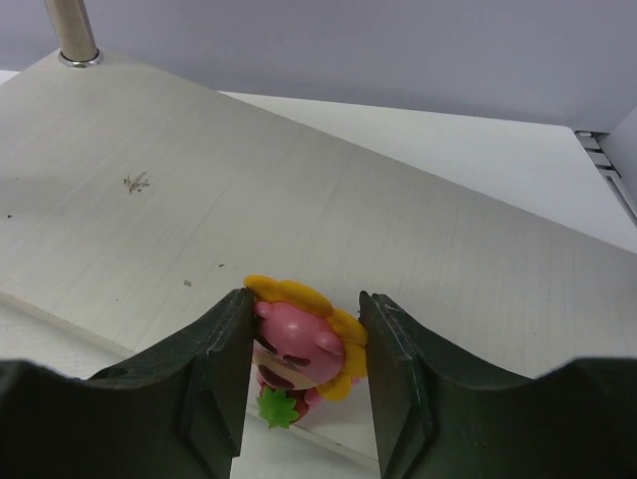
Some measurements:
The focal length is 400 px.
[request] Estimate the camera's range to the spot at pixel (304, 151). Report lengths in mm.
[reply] 288 mm
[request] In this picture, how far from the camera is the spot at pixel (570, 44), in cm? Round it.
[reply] 41 cm
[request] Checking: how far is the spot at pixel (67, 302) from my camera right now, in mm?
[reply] 196 mm
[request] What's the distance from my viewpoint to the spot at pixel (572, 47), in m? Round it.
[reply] 0.41 m
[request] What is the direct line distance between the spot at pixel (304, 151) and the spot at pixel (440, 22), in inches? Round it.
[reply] 9 in
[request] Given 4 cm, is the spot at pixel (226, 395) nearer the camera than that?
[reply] no
